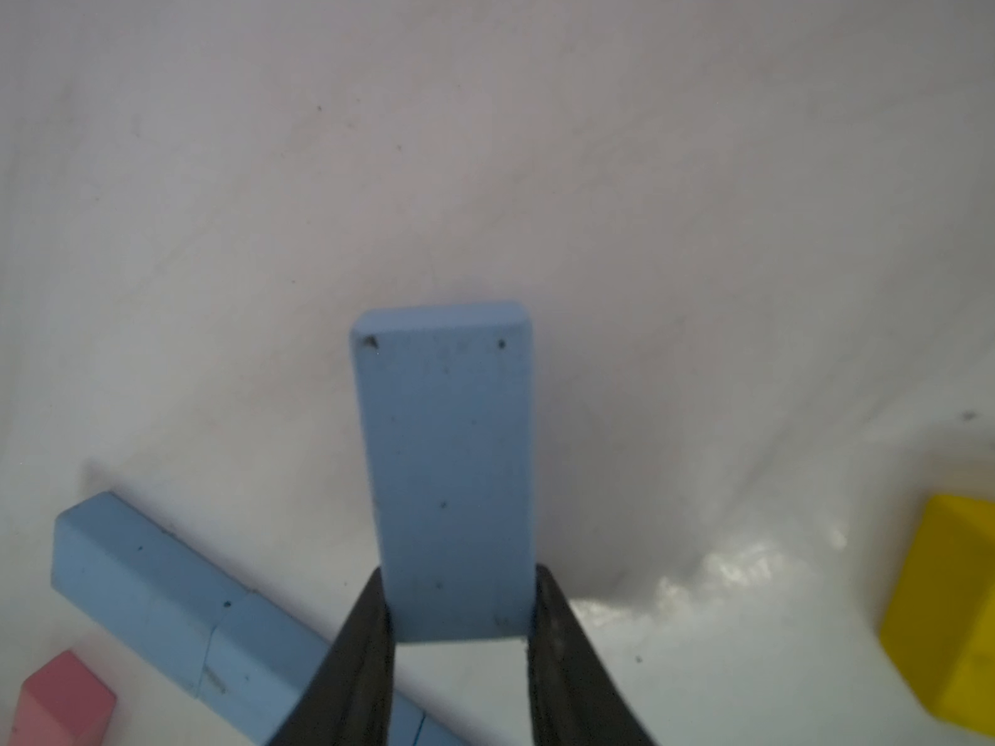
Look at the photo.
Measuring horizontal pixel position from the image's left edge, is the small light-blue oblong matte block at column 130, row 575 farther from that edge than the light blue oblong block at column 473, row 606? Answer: No
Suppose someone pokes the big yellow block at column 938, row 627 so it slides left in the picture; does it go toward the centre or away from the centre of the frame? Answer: Toward the centre
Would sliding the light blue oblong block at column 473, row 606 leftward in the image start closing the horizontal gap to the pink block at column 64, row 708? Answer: Yes
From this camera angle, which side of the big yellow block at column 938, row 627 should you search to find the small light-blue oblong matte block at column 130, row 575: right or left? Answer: Left
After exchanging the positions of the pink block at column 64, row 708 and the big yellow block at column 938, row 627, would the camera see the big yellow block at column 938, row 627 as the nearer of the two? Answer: No
